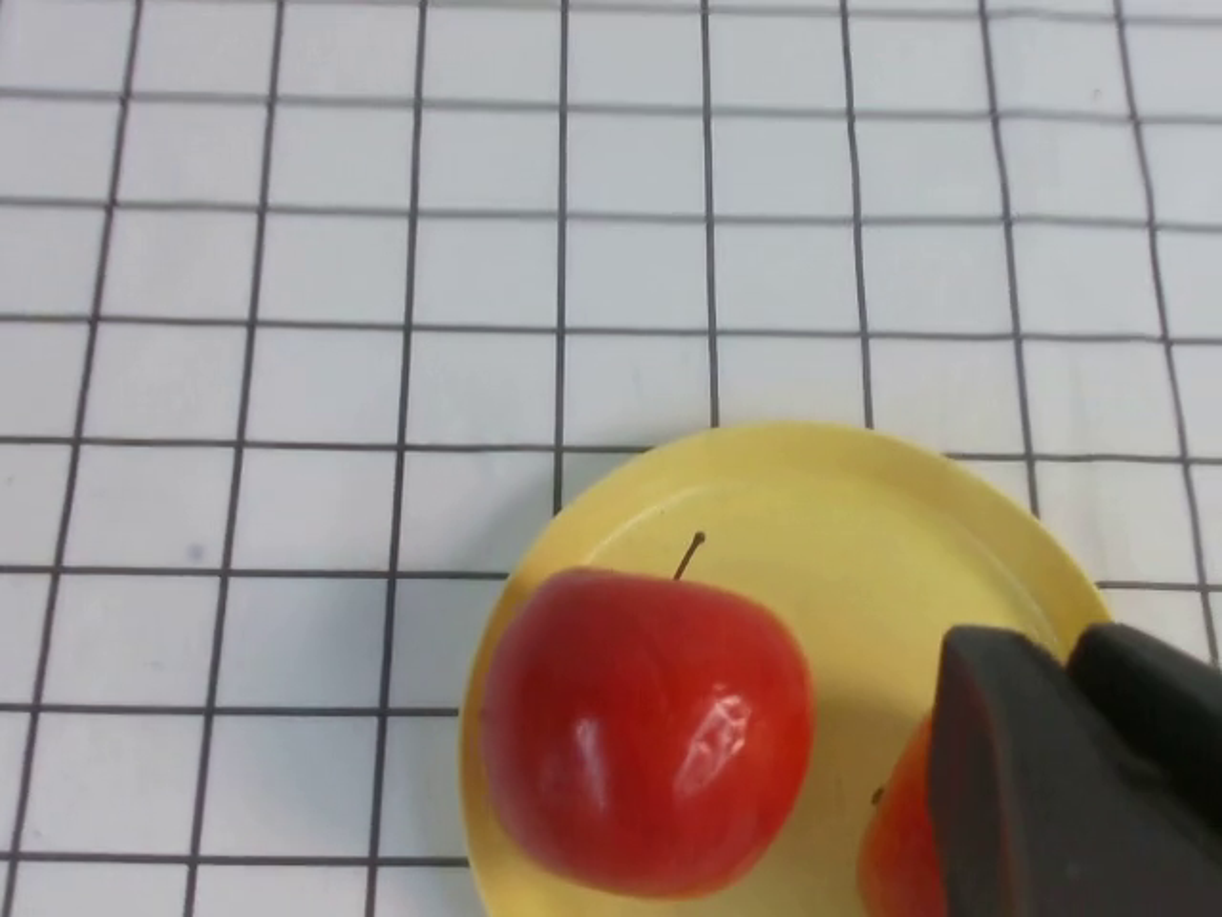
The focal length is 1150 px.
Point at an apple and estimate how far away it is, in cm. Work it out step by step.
Pixel: (646, 717)
Edge pixels: (483, 704), (806, 766)
Span in pixels = √((806 − 483)² + (766 − 704)²) = 329 px
Real span ≈ 7.7 cm
Distance from the camera = focal length × real span / span in pixels = 1150 × 7.7 / 329 = 26.9 cm
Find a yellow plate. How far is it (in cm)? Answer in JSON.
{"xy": [863, 535], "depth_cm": 34.0}
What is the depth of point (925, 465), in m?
0.330
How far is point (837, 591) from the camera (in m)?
0.335
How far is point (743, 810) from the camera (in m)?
0.256
